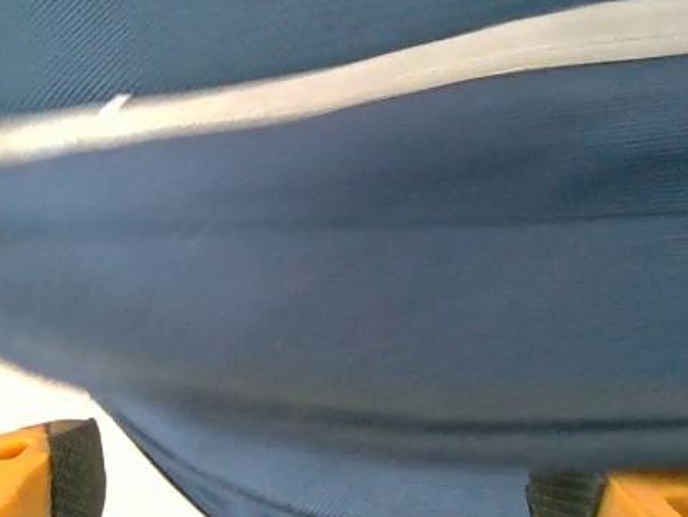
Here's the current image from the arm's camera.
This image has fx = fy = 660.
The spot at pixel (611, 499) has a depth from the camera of 74 mm.
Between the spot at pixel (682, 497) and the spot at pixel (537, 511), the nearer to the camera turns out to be the spot at pixel (682, 497).
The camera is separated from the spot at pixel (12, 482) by 72 mm.
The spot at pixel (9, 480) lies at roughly 72 mm from the camera.
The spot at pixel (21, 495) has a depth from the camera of 72 mm.
